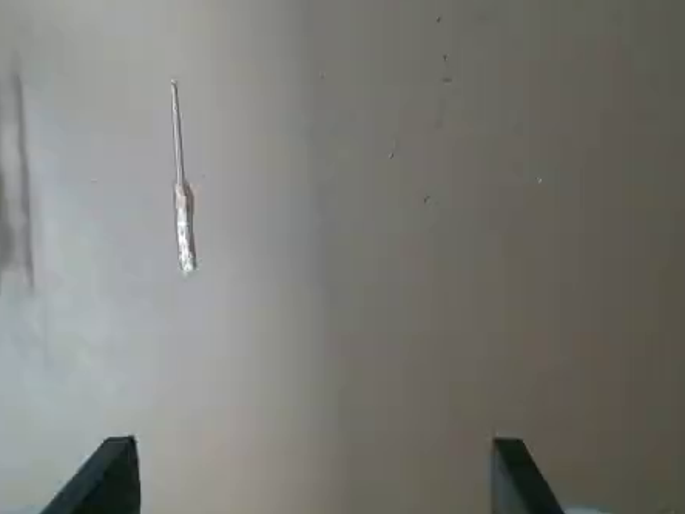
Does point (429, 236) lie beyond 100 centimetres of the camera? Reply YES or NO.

NO

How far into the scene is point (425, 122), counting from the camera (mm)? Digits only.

570

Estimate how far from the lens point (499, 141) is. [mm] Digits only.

565

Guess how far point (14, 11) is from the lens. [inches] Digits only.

23.3

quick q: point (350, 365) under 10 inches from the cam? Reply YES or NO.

NO

